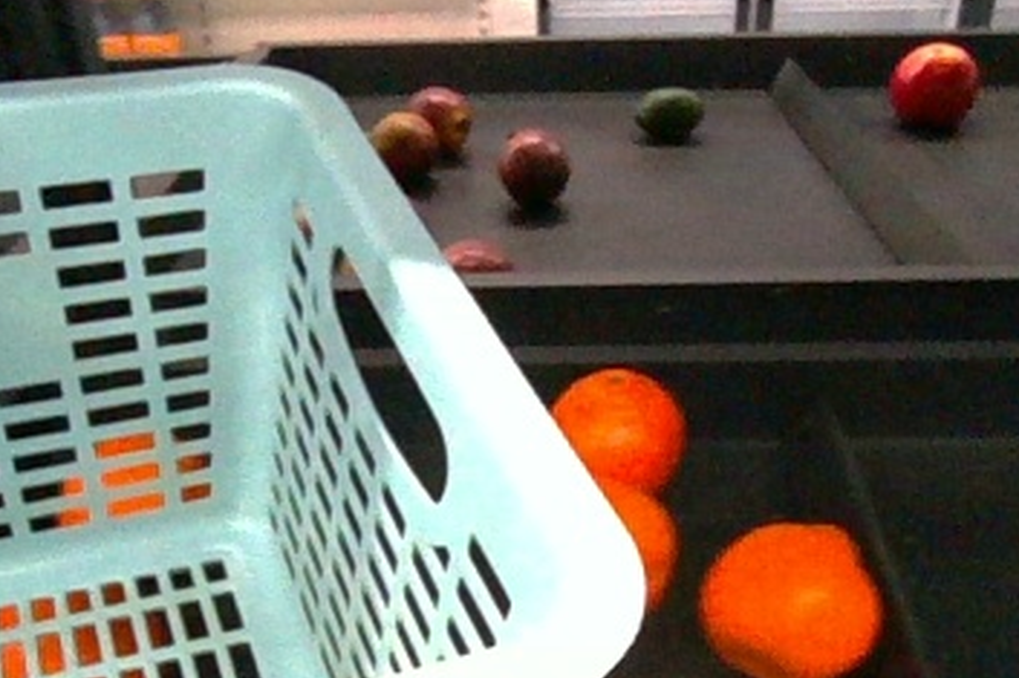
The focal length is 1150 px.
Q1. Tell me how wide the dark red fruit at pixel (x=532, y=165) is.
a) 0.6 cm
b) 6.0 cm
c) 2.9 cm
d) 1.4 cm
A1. b) 6.0 cm

